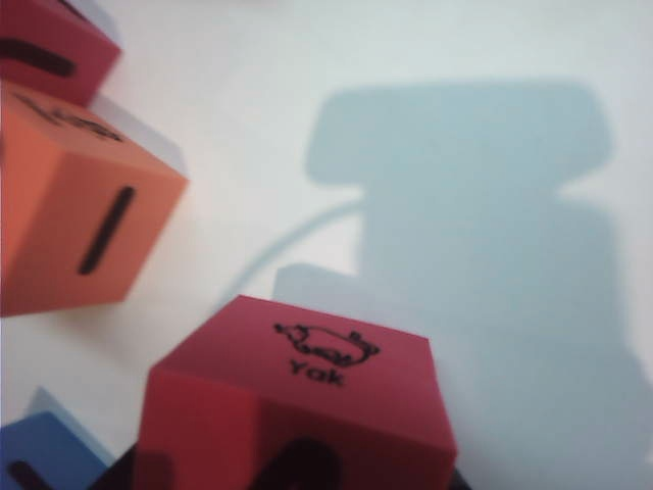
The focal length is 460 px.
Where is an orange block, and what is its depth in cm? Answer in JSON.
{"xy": [89, 199], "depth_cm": 12.8}
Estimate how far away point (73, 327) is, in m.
0.175
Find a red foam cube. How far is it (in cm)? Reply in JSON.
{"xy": [280, 395], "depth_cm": 7.1}
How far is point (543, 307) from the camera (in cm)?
12.8
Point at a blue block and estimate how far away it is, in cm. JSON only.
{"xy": [39, 441], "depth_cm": 16.2}
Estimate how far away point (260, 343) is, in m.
0.089
